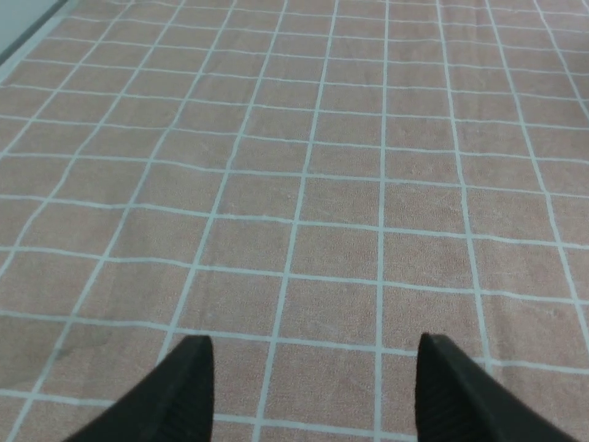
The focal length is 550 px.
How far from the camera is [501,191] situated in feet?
1.11

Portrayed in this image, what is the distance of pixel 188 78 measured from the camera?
1.428ft

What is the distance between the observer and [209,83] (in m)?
0.43

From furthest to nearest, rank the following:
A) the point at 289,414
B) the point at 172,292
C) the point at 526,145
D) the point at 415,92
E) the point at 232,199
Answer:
the point at 415,92 → the point at 526,145 → the point at 232,199 → the point at 172,292 → the point at 289,414

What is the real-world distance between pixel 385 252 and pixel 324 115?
13.6 centimetres

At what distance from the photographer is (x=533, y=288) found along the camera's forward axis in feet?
0.94

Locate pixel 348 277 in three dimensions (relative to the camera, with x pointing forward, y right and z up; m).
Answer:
(0.290, 0.028, -0.029)

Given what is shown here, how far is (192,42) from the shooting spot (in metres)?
0.48

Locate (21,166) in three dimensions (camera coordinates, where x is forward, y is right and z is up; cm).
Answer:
(35.5, -17.3, 3.4)

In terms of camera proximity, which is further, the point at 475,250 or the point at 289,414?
the point at 475,250

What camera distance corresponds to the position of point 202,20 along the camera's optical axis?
51.2cm

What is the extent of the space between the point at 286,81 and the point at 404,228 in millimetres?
178

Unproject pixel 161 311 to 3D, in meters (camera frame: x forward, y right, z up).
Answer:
(0.272, -0.065, -0.044)

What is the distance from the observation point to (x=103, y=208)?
0.33 meters

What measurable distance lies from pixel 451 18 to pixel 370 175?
0.821 feet

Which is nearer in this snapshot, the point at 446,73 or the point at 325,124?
the point at 325,124

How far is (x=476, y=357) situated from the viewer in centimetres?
25.7

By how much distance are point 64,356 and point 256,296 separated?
92mm

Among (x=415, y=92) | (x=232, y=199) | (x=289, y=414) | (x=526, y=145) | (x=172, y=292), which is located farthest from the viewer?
(x=415, y=92)

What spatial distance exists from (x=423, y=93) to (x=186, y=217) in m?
0.21

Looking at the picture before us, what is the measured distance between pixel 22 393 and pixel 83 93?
25.2 centimetres

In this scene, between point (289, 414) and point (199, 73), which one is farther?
point (199, 73)

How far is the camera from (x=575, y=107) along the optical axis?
1.340 ft
